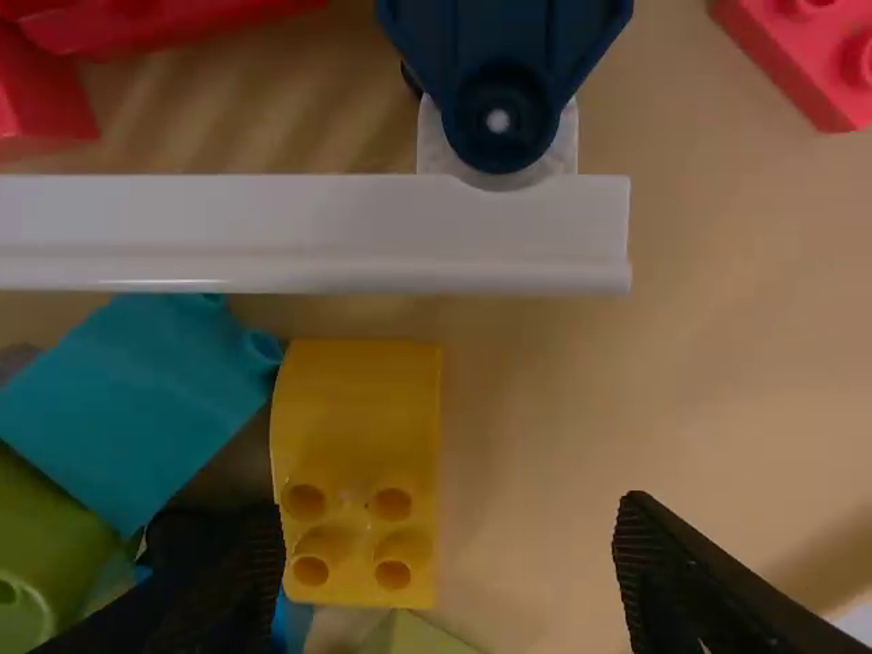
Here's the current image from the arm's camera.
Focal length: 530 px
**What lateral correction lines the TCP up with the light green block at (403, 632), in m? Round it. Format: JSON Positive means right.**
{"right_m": -0.01}

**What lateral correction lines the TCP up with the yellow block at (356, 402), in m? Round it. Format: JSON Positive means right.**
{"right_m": -0.02}

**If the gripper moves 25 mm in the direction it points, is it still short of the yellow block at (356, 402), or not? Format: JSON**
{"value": false}

